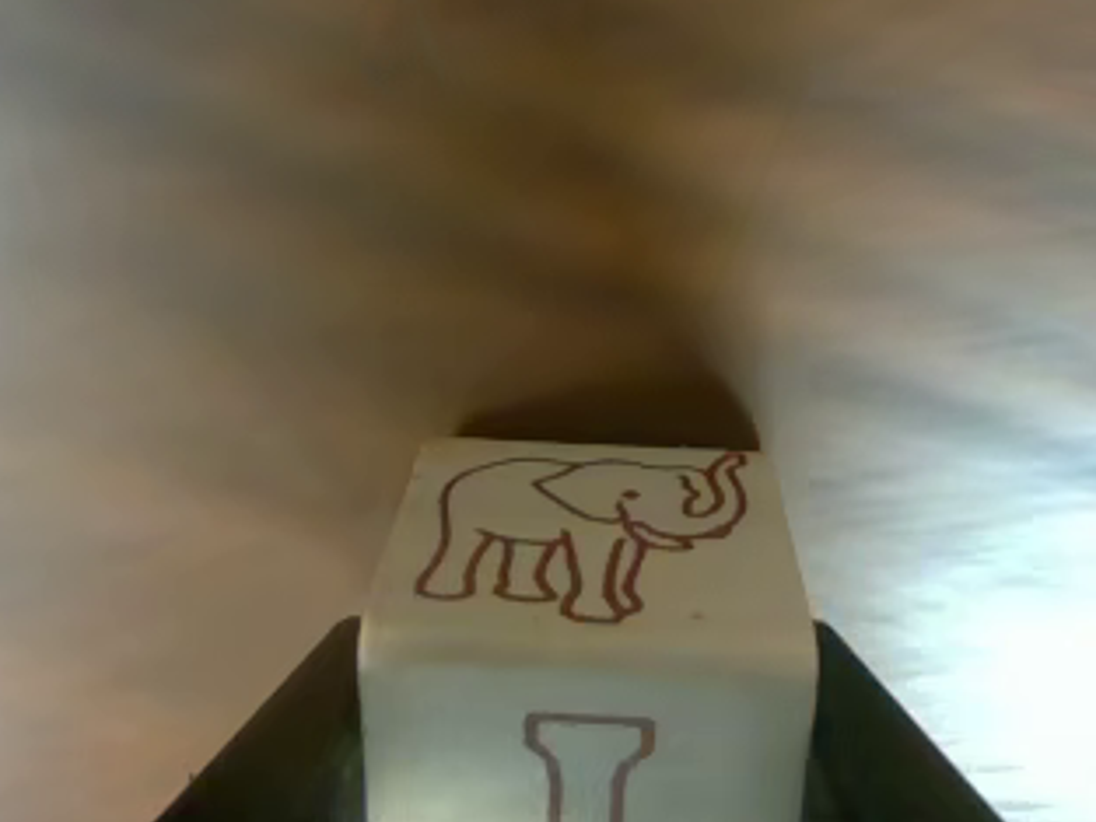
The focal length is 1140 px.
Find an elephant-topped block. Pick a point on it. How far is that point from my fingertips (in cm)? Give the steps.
Where the fingertips would meet: pixel (572, 682), depth ≈ 9.5 cm
Elephant-topped block: pixel (590, 648), depth ≈ 7.6 cm
Ahead = object depth − fingertip depth = 7.6 − 9.5 = -1.9 cm
Right of the fingertips ≈ 0.1 cm
Down from the fingertips ≈ -0.9 cm
Total distance = √(ahead² + right² + down²) = √((-1.9)² + 0.1² + (-0.9)²) = 2.1 cm
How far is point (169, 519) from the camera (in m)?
0.110
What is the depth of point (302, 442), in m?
0.105
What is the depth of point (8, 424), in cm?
10.7
